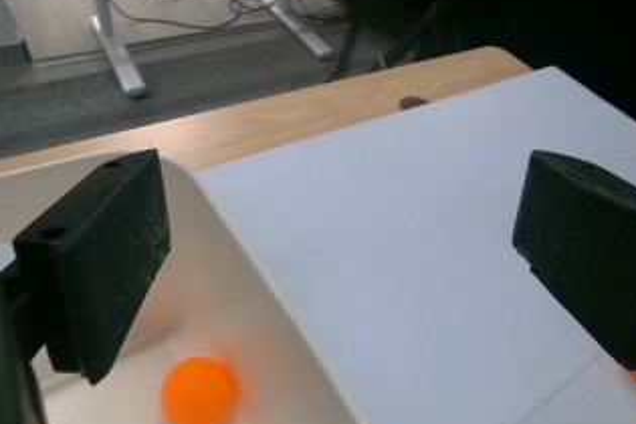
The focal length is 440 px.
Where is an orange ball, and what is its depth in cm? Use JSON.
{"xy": [200, 394], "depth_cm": 25.1}
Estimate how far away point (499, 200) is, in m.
0.427
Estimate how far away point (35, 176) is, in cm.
18.0
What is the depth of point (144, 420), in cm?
25.4
